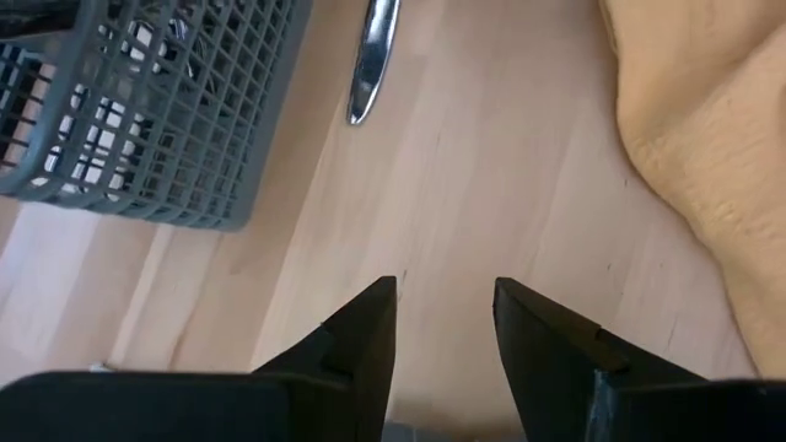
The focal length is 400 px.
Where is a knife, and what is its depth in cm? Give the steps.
Pixel: (371, 59)
Opposite edges: (356, 58), (386, 64)
Apparent size = √((386 - 356)² + (64 - 58)²) = 31 px
Physical size ≈ 2.0 cm
Depth = focal length · physical size / apparent size = 400 · 2.0 / 31 = 25.8 cm
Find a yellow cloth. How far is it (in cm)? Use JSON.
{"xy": [700, 147], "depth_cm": 19.3}
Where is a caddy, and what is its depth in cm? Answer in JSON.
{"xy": [149, 112], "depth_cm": 16.4}
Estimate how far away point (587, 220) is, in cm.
21.7
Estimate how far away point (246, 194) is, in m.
0.242
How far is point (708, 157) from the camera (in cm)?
19.3
